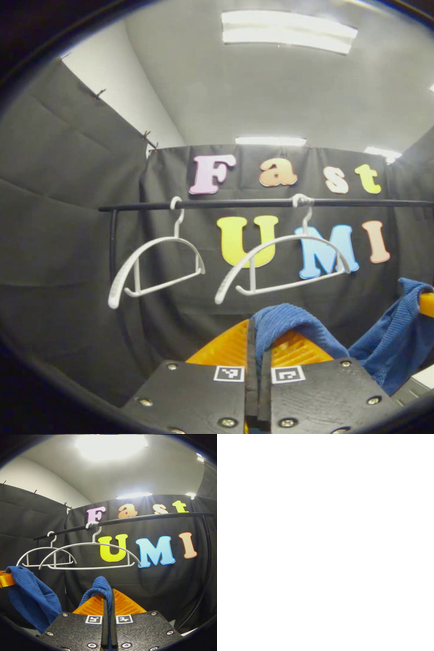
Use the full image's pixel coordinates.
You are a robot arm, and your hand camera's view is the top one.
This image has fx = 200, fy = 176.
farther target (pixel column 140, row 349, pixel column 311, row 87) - pixel column 311, row 87
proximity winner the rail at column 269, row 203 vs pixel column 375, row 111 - the rail at column 269, row 203
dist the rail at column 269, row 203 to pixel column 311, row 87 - 215 cm
